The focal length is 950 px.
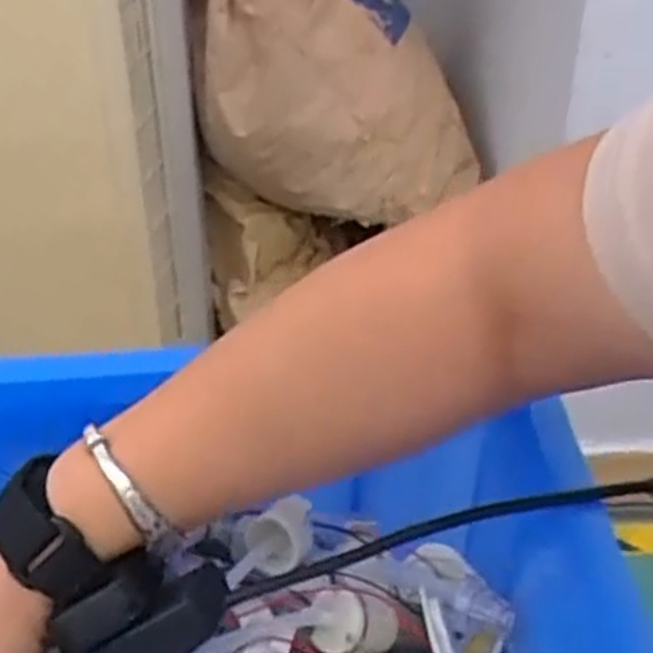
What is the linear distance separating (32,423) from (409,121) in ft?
2.70

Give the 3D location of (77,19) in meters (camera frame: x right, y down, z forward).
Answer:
(-0.242, -0.299, 0.905)

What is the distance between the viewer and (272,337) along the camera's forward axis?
0.33m

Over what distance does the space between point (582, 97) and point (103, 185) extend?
0.54 metres

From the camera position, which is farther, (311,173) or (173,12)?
(311,173)

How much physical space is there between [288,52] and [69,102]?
0.26 m

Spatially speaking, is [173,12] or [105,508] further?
[173,12]

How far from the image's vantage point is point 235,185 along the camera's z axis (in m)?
1.28

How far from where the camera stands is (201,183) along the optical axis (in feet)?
4.12

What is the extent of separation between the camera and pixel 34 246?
3.978 feet

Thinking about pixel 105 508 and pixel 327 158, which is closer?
pixel 105 508

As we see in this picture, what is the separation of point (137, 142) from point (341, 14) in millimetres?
283

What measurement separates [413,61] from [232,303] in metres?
0.42

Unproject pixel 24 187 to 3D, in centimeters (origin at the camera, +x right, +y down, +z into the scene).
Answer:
(-36.8, -17.0, 113.7)

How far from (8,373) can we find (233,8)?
2.448 feet

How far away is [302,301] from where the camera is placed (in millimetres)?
328

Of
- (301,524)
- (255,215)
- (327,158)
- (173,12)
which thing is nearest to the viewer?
(301,524)

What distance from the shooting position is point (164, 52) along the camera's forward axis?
101.7 cm

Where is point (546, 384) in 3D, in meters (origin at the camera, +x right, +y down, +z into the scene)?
(0.074, 0.019, 0.331)

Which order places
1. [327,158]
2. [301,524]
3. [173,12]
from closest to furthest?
[301,524]
[173,12]
[327,158]

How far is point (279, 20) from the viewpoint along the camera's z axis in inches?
42.32

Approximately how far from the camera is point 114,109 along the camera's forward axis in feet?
3.26

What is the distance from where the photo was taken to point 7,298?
127.8cm
